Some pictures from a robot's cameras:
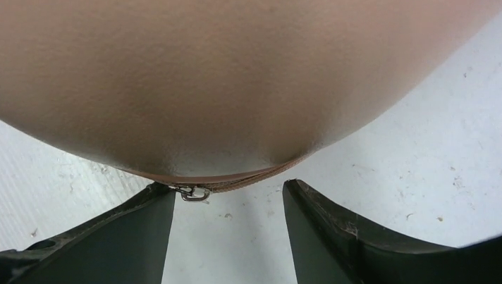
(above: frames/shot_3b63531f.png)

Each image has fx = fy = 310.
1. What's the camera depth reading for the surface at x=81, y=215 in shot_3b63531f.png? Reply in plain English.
Somewhere near 22.9 cm.
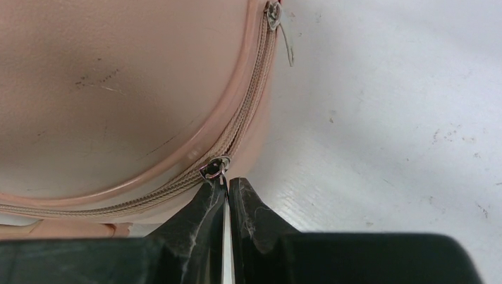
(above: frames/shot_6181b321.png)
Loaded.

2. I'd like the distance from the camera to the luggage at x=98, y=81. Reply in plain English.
Looks like 10.5 cm.
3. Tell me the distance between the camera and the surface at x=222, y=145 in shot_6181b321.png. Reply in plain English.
The depth is 14.8 cm.
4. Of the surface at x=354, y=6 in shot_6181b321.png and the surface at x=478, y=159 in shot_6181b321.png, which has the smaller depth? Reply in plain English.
The surface at x=478, y=159 in shot_6181b321.png is nearer the lens.
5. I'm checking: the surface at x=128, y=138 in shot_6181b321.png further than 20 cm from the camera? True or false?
false
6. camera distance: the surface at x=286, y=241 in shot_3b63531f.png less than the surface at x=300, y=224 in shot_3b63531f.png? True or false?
false
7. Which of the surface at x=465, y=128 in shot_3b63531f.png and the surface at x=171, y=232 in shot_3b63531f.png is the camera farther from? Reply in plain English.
The surface at x=465, y=128 in shot_3b63531f.png is the more distant one.
